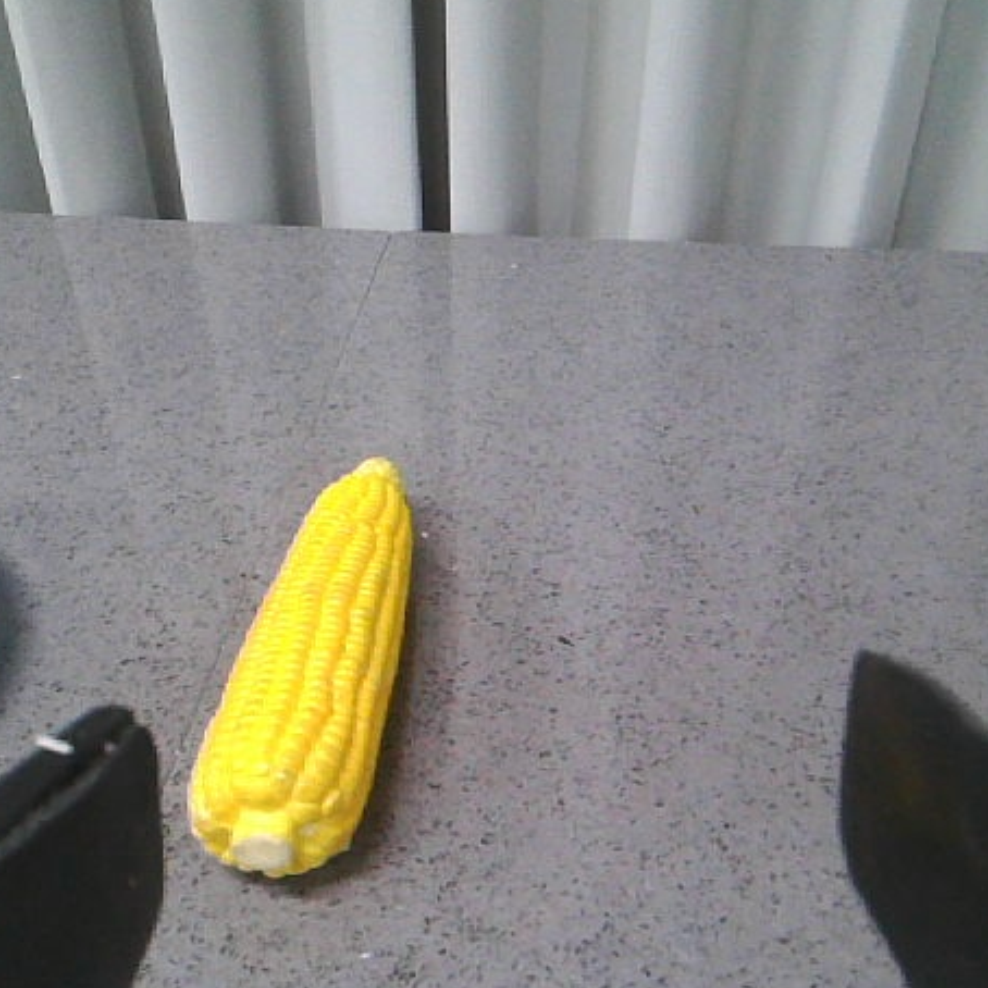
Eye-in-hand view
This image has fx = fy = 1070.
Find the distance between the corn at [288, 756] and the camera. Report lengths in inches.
~11.3 in
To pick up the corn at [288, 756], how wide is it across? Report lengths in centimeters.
~4.7 cm
